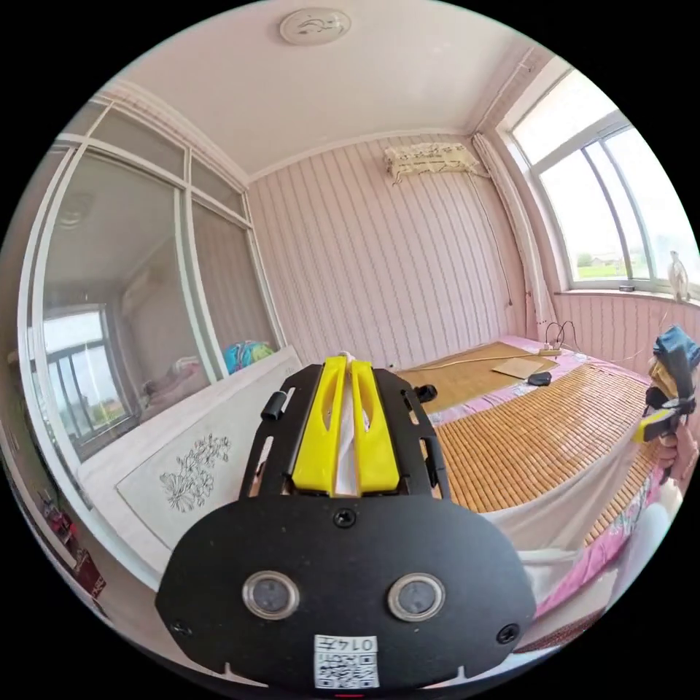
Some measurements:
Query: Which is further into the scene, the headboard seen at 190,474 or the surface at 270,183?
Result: surface at 270,183
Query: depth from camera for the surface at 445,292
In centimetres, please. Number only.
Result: 195
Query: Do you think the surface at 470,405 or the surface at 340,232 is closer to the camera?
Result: surface at 470,405
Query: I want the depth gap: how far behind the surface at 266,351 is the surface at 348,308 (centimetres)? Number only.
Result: 31
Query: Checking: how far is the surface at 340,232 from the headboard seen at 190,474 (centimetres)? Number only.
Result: 226
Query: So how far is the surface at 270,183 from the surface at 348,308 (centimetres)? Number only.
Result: 182
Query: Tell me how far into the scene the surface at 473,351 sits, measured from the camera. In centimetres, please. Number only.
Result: 193
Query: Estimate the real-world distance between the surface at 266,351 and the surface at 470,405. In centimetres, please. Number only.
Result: 166
